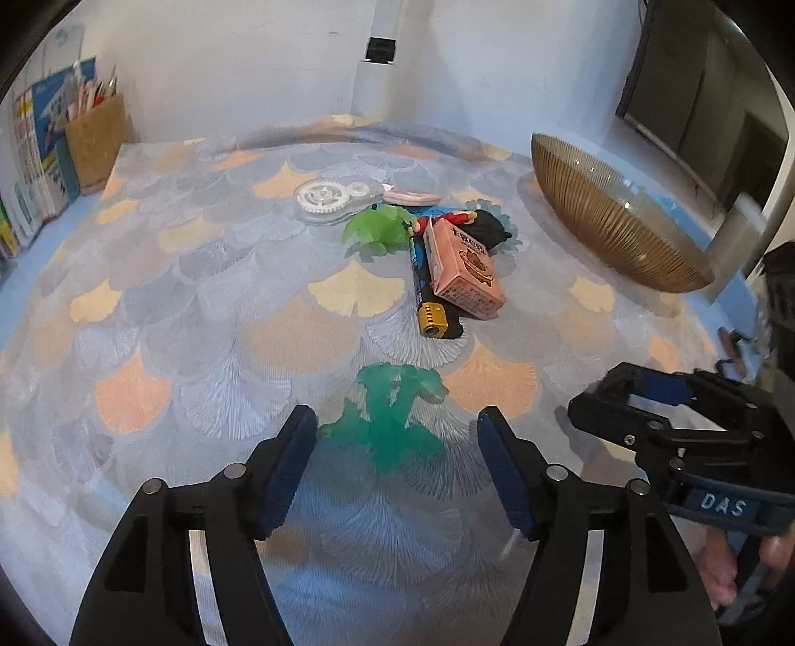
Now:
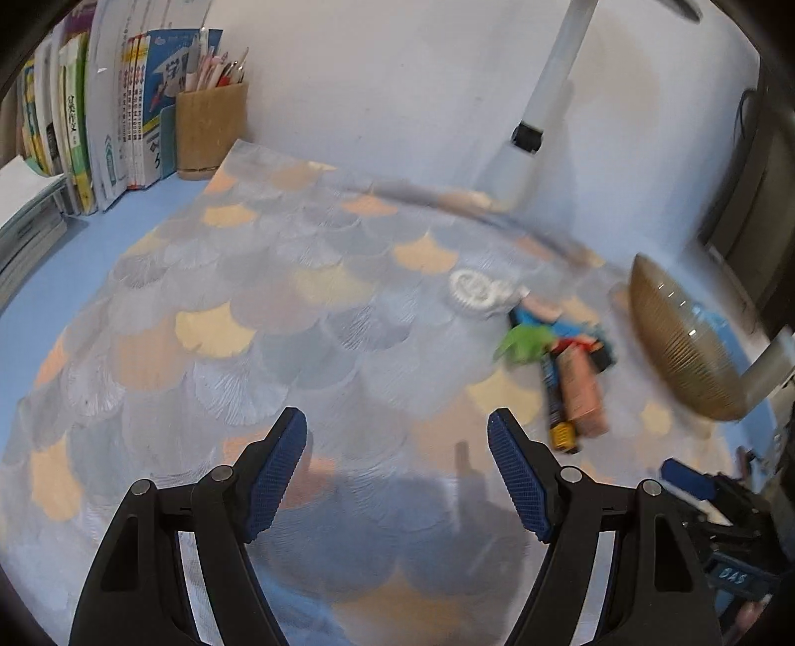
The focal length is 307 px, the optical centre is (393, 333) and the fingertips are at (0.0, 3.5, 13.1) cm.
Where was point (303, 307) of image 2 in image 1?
[162, 259]
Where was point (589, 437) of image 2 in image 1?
[477, 318]
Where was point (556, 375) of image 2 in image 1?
[422, 256]
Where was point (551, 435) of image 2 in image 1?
[417, 319]
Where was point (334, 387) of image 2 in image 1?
[175, 315]
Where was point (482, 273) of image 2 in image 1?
[337, 181]
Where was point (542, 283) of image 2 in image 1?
[418, 178]
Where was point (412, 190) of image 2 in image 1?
[275, 132]
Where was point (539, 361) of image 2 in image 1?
[404, 248]
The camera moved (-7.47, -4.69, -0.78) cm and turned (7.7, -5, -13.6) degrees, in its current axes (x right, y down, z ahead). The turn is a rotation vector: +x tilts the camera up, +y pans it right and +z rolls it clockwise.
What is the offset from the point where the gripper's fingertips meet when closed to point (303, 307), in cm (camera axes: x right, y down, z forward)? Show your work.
Match in image 1: (162, 259)
Lens distortion: too large to triangulate
Depth by eye ≈ 19.4 cm
Right of the camera ≈ -5.9 cm
Down from the camera ≈ -1.7 cm
From the fingertips = (right, down, depth) - fingertips = (-5.9, -1.7, 19.4) - (0.0, 3.5, 13.1) = (-5.9, -5.2, 6.3) cm
Between the fingers? no
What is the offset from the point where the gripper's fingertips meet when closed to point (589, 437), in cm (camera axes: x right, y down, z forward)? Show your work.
Match in image 1: (477, 318)
Lens distortion: too large to triangulate
Depth by eye ≈ 17.9 cm
Right of the camera ≈ 14.1 cm
Down from the camera ≈ 7.5 cm
From the fingertips = (right, down, depth) - fingertips = (14.1, 7.5, 17.9) - (0.0, 3.5, 13.1) = (14.1, 4.0, 4.8) cm
Between the fingers? no
